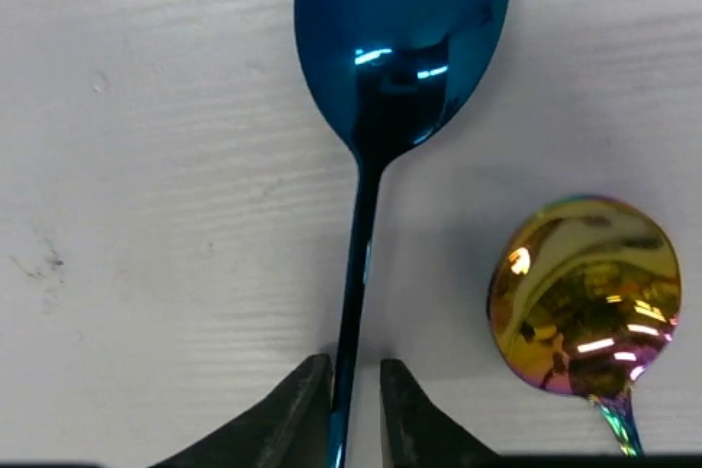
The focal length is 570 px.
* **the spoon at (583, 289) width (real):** 4 cm
